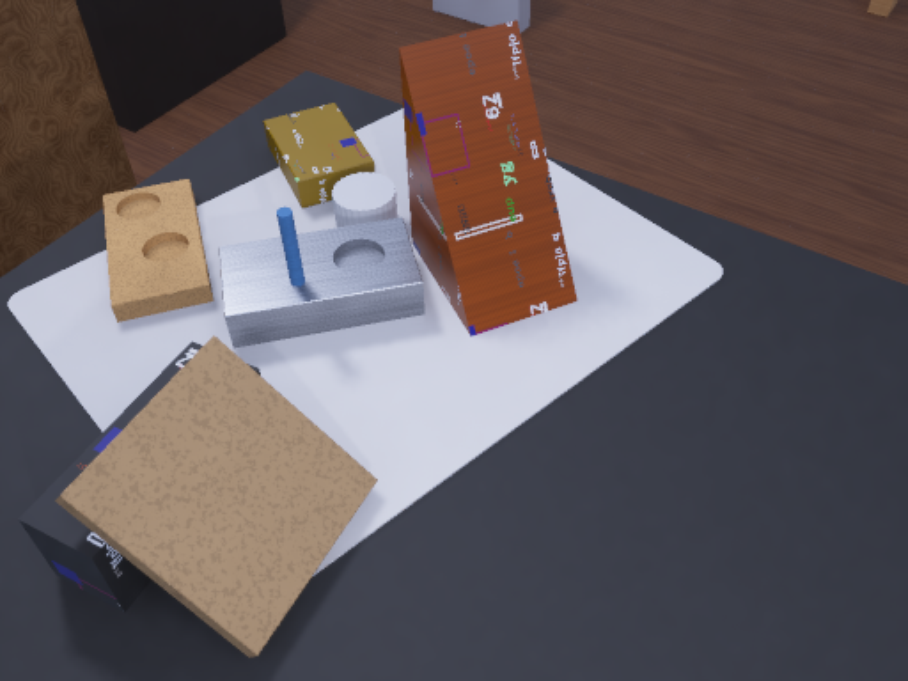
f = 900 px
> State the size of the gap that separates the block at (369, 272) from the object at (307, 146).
5.9 cm.
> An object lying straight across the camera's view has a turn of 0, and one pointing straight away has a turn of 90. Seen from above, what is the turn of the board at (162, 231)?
72°.
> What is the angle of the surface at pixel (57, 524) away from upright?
90°.
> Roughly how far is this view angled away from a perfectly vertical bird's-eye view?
43°.
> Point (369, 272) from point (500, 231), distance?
8.2 cm.
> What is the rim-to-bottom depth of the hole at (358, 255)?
0.6 cm.
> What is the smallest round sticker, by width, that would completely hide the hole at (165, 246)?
3.0 cm.
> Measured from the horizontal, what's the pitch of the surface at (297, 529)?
37°.
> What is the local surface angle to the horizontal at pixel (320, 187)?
89°.
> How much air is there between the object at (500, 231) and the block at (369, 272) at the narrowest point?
0.6 cm.
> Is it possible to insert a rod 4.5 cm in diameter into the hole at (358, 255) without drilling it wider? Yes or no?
No.
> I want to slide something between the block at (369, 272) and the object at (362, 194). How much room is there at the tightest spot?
1.3 cm.
